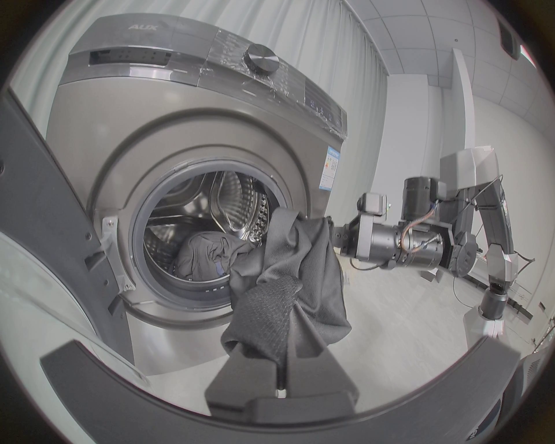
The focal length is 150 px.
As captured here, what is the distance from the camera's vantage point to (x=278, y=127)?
0.789 feet

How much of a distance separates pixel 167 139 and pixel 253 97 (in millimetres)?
142

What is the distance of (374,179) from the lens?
2.096 m

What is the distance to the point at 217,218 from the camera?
534mm

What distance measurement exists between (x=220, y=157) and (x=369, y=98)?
2.191 m

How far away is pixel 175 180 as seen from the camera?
0.587ft

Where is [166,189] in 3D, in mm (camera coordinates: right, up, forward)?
(-153, 44, 177)

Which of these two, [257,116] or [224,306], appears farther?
[224,306]

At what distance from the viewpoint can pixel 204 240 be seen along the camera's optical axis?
1.342ft

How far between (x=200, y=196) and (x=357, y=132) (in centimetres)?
170.4

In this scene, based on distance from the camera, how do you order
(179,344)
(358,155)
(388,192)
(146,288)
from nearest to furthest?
(146,288) < (179,344) < (358,155) < (388,192)

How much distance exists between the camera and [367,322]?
64.4 cm

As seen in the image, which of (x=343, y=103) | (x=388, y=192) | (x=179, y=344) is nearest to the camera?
(x=179, y=344)

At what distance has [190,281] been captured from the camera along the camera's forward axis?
1.070 feet

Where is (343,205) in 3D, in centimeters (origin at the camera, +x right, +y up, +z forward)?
(80.3, 19.6, 171.8)

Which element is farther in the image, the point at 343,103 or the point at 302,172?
the point at 343,103

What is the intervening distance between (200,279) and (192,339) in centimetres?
16.7

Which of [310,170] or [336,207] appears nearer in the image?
[310,170]

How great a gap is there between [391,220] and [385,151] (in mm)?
1089

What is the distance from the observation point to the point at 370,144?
1679 millimetres

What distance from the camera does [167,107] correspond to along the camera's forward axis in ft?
0.437

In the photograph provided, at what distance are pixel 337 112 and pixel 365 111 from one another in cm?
169.8

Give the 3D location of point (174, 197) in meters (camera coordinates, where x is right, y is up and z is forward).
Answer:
(-0.326, 0.075, 0.418)
